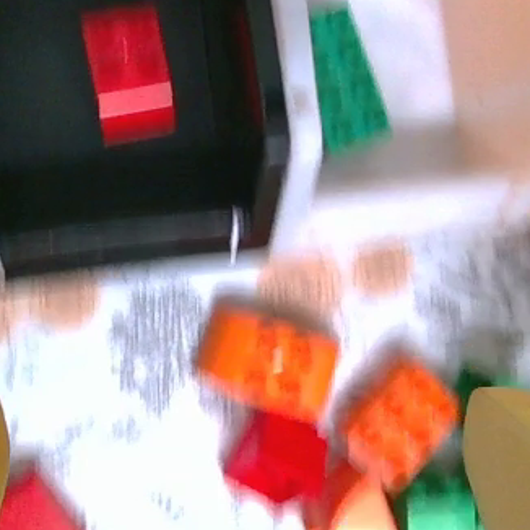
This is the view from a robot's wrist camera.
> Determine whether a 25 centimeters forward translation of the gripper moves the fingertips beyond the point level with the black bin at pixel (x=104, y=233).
Yes.
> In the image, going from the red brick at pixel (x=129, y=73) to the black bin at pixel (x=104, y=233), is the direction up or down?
Down.
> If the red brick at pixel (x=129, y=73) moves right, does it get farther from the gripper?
No.
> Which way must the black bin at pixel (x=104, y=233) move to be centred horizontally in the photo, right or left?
Right.
